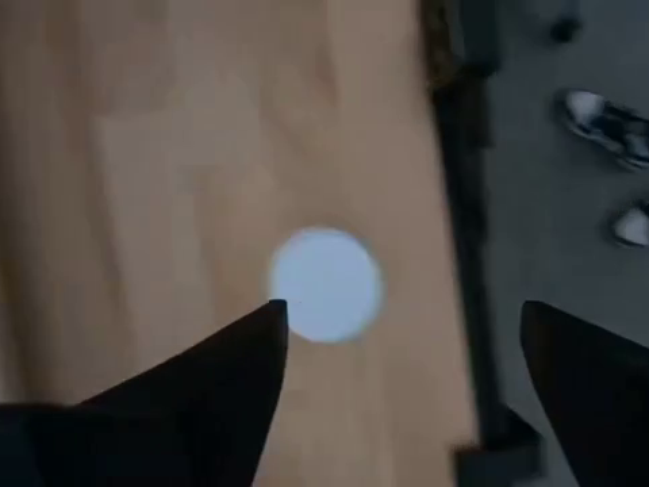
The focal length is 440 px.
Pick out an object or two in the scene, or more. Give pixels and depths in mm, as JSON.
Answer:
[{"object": "white cap", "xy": [326, 283], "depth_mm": 175}]

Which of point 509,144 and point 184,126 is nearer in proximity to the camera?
point 184,126

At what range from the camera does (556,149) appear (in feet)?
3.622

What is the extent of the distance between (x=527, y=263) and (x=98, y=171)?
108.5 cm

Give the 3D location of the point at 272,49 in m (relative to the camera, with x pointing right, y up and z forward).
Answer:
(-0.030, 0.115, 0.264)

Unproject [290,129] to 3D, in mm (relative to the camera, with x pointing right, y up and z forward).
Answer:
(-20, 68, 265)

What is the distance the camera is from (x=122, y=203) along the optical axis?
0.858 feet

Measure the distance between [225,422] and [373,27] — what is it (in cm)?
25.7

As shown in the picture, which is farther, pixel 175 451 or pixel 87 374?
pixel 87 374

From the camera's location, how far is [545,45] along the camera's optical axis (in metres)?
1.086

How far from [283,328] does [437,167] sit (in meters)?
0.198

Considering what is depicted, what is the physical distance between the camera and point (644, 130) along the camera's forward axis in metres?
0.982

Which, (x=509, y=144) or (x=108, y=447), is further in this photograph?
(x=509, y=144)

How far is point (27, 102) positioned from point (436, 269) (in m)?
0.252

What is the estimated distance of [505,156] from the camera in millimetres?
1098

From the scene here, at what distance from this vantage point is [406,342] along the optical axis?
270 mm

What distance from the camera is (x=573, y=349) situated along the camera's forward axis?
7.9cm

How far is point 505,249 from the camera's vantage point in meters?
1.108
